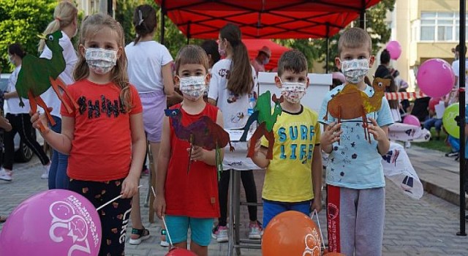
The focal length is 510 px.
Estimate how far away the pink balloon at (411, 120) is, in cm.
1104.7
